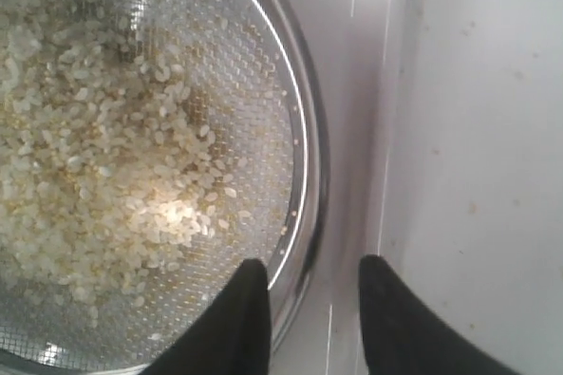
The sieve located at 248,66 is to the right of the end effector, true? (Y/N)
N.
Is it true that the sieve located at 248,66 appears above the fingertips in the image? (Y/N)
Y.
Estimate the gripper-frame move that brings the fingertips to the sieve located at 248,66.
Left: 1.9 cm, then up: 5.3 cm, then forward: 7.6 cm.
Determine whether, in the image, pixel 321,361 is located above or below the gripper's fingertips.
Below.
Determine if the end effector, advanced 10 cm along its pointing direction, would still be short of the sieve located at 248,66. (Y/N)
N.
